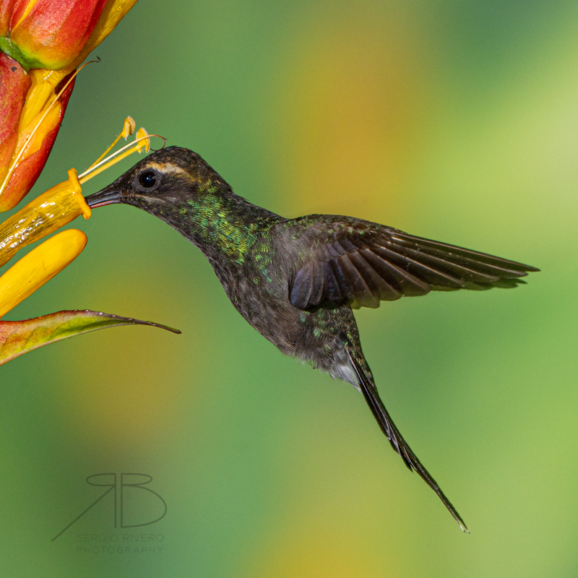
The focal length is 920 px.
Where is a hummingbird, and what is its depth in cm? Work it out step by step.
Pixel: (306, 269)
Edge pixels: (122, 175), (516, 284)
Size in the image = √((516 - 122)² + (284 - 175)²) = 409 px
Actual size ≈ 7.4 cm
Depth = focal length · actual size / size in the image = 920 · 7.4 / 409 = 16.6 cm
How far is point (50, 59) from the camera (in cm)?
13.6
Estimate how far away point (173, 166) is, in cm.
15.6
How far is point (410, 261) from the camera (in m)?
0.160
